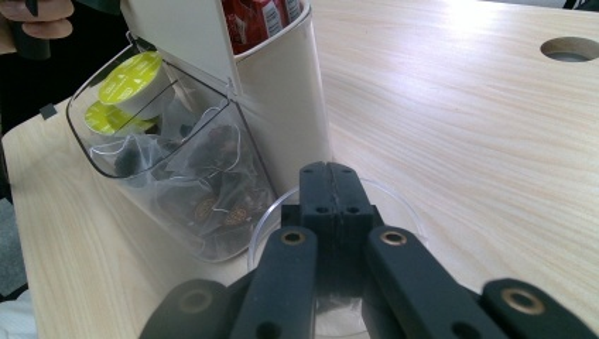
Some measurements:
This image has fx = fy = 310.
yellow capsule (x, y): <130, 75>
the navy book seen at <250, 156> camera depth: not in frame
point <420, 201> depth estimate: 230 mm
